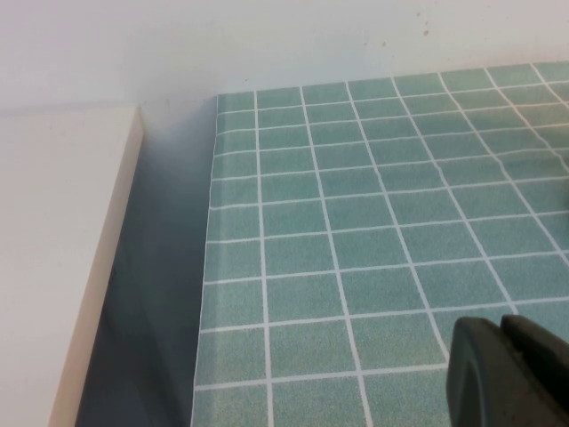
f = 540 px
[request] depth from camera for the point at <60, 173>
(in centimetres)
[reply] 52.8 centimetres.
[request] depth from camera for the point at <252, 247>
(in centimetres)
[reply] 41.1 centimetres.
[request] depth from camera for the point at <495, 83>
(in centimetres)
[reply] 61.6 centimetres.
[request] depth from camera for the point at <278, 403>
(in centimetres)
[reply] 30.0 centimetres.
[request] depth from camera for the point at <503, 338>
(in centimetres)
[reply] 9.8 centimetres.
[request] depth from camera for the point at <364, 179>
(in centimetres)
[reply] 47.7 centimetres.
